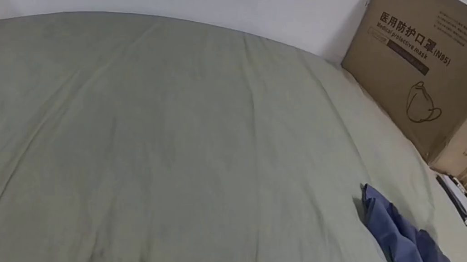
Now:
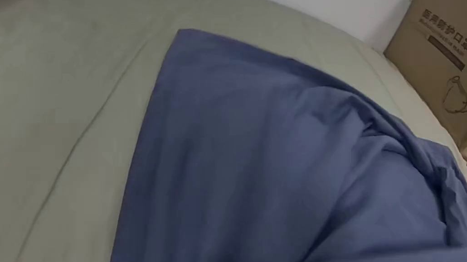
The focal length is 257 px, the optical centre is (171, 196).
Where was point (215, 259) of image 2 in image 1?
out of view
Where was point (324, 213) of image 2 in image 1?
out of view
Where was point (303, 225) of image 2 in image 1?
out of view
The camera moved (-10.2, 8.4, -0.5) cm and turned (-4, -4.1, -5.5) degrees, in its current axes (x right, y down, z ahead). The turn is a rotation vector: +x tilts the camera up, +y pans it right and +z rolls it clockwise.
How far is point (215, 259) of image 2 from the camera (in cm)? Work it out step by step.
Match in image 1: out of view, so can't triangulate
Estimated depth ≈ 15.4 cm
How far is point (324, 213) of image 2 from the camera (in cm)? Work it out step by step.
Match in image 1: out of view, so can't triangulate
Estimated depth ≈ 18.1 cm
